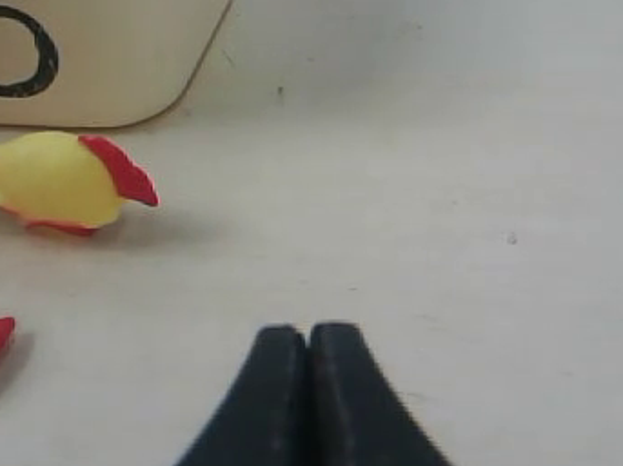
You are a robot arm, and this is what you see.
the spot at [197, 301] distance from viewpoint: 392 millimeters.
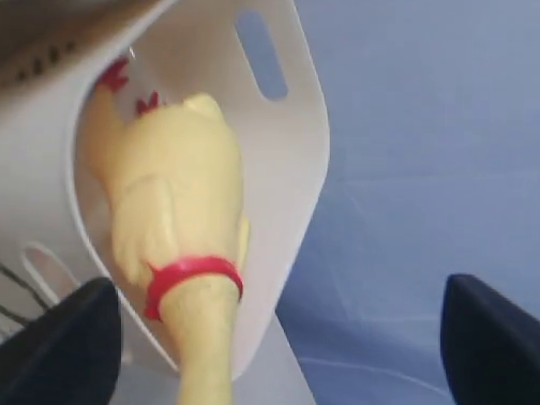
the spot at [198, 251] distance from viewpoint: 254 millimeters.
